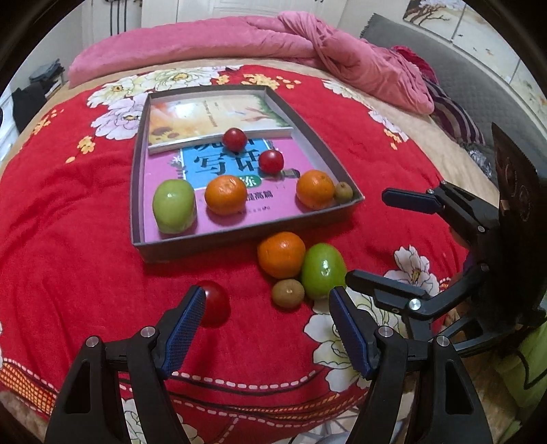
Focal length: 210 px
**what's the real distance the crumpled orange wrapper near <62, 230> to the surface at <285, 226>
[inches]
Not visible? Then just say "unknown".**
unknown

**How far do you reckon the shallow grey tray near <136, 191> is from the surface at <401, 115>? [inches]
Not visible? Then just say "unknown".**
30.6

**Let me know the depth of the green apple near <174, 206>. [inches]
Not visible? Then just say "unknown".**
6.0

